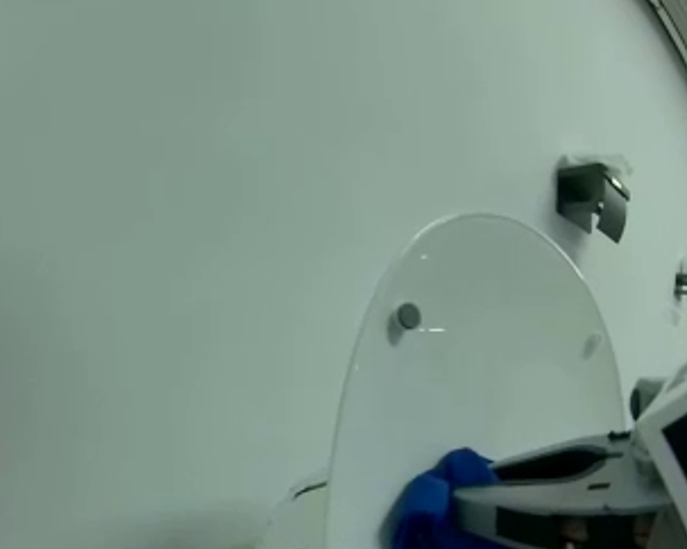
Distance (the surface at <53, 191>, the surface at <82, 282>) (cm): 11
foreground pick, the surface at <209, 513> vs the surface at <14, 379>: surface at <14, 379>
deeper of the surface at <357, 73> and the surface at <53, 191>: surface at <357, 73>
true distance the surface at <357, 73> to the surface at <209, 513> (cm): 68
